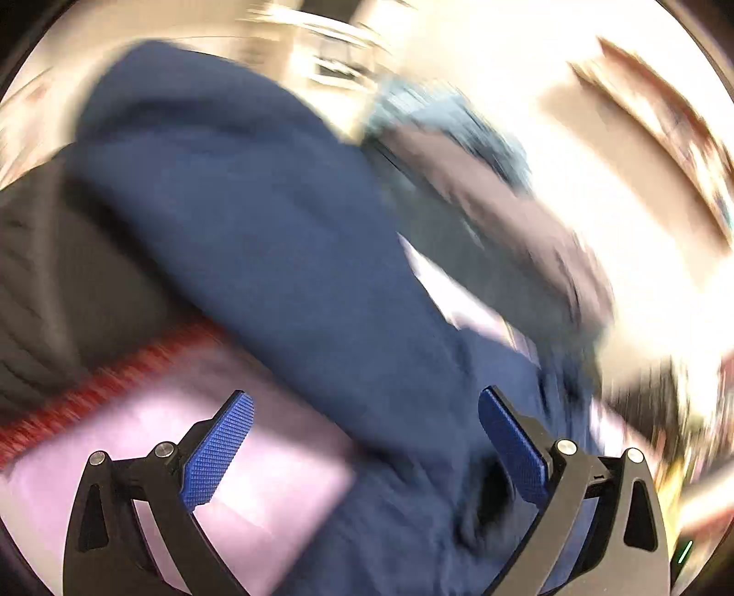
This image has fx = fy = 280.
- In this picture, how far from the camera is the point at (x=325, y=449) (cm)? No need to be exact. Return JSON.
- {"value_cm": 24}
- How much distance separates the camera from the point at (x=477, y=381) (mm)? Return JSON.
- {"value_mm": 321}
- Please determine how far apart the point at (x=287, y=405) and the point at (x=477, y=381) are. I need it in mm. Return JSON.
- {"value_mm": 224}
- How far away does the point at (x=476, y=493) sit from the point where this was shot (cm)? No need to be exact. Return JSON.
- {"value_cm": 24}
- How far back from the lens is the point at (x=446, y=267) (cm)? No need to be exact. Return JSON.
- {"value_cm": 108}
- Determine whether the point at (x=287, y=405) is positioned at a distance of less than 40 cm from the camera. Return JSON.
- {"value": true}
